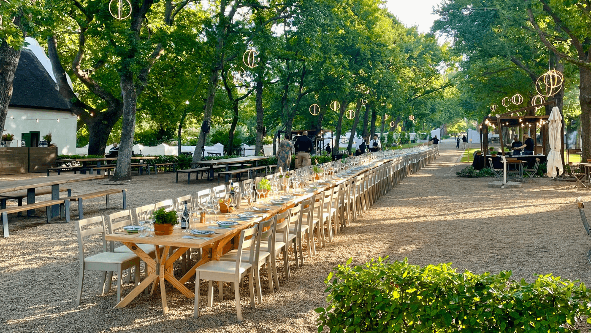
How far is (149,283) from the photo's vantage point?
181 inches

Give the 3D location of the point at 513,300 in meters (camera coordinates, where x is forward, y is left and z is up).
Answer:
(2.61, -1.25, -0.77)

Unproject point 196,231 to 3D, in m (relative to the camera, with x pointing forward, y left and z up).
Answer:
(4.71, 1.02, -0.67)

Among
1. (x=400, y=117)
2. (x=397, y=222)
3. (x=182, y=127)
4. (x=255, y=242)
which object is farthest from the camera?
(x=400, y=117)

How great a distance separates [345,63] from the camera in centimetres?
2206

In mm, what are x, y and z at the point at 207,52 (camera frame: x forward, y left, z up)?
(18234, 3541, 4556)

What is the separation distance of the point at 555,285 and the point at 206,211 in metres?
3.86

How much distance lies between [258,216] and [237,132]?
29.7 m

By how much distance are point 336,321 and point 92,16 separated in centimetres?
1772

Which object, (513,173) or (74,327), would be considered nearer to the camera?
(74,327)

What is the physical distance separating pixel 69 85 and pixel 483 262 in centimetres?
2541

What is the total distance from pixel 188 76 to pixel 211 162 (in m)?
7.76

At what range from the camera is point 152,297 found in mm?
4949

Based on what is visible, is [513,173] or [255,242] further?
[513,173]

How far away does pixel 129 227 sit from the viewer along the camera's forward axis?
4789mm

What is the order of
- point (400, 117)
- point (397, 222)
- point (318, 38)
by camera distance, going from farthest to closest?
point (400, 117), point (318, 38), point (397, 222)

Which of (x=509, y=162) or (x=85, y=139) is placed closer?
(x=509, y=162)

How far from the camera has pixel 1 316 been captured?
4.41m

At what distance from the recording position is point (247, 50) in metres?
18.5

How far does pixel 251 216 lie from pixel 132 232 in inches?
60.5

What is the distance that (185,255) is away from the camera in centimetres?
590

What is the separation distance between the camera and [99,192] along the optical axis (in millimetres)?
10508

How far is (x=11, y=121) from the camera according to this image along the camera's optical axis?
958 inches
